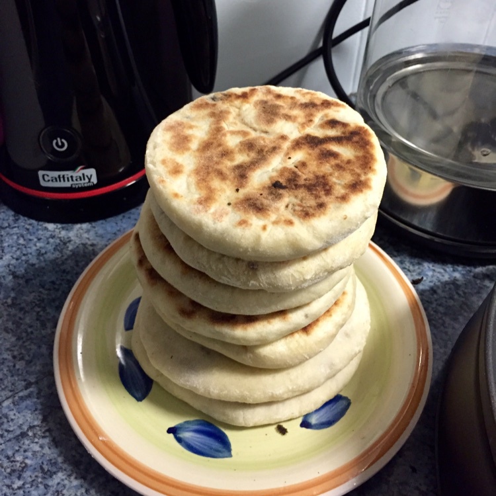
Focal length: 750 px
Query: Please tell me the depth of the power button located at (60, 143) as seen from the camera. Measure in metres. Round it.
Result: The depth is 0.45 m.
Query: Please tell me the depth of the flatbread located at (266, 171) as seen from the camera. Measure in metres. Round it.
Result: The depth is 0.37 m.
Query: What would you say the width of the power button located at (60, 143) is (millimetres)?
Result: Maybe 26 mm.
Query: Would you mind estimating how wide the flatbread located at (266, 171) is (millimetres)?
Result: I'd put it at 115 mm.
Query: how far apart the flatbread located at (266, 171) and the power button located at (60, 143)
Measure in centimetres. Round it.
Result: Close to 15 cm.
